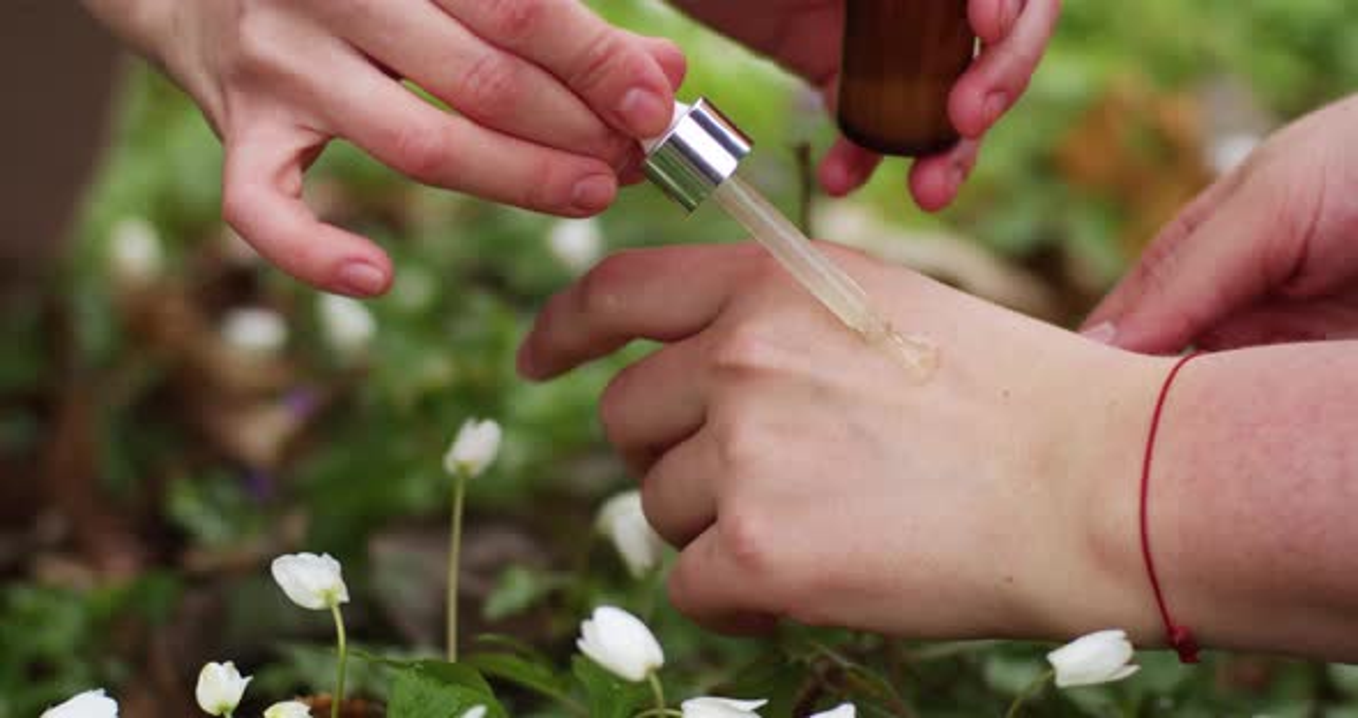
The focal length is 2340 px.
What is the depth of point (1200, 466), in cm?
41.9
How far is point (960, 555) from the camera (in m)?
0.431
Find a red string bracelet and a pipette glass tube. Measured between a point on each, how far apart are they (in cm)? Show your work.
Red string bracelet: at (1170, 627), depth ~ 42.6 cm
Pipette glass tube: at (719, 180), depth ~ 44.2 cm
Gap in the image plane ~ 11.6 cm
Depth gap = 44.2 - 42.6 = 1.6 cm
Distance = sqrt(gap in the image plane**2 + depth gap**2) = sqrt(11.6**2 + 1.6**2) = 11.7 cm
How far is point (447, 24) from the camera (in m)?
0.446
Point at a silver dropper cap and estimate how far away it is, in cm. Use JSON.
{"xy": [696, 153], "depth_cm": 44.2}
